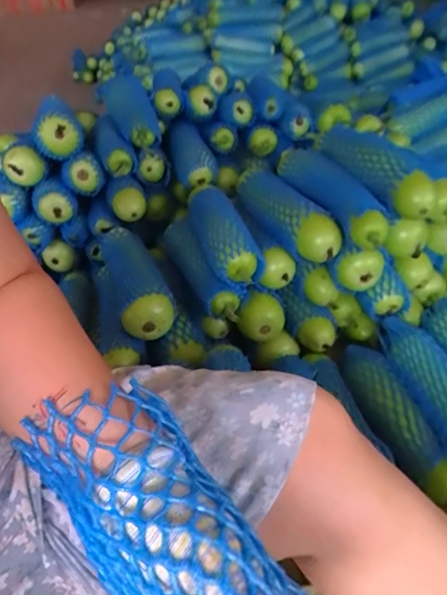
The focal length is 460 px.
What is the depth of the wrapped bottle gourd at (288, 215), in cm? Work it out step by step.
Endpoints: (242, 174), (335, 255)
Real size ≈ 20.6 cm
Apparent size = √((335 - 242)² + (255 - 174)²) = 123 px
Distance from the camera = focal length × real size / apparent size = 460 × 20.6 / 123 = 77.0 cm
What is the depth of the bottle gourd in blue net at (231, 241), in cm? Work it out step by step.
Endpoints: (196, 190), (249, 284)
Real size ≈ 17.7 cm
Apparent size = √((249 - 196)² + (284 - 190)²) = 108 px
Distance from the camera = focal length × real size / apparent size = 460 × 17.7 / 108 = 75.4 cm
